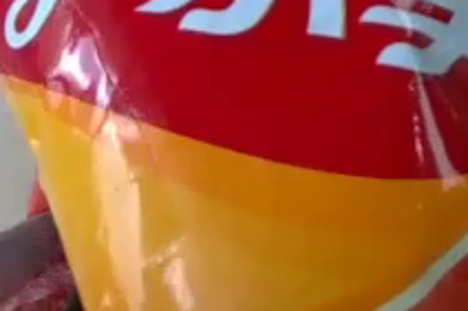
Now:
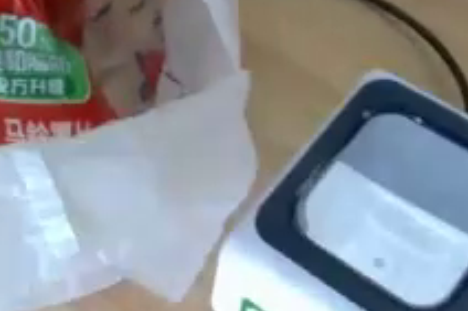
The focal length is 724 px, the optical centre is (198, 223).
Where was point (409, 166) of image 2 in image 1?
out of view
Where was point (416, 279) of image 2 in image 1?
out of view
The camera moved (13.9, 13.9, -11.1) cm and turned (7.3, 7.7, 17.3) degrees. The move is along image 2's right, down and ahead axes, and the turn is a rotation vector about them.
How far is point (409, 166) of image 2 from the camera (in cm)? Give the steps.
Match in image 1: out of view, so can't triangulate
Depth by eye ≈ 28.1 cm
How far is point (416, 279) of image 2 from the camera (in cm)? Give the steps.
Match in image 1: out of view, so can't triangulate
Depth by eye ≈ 26.3 cm
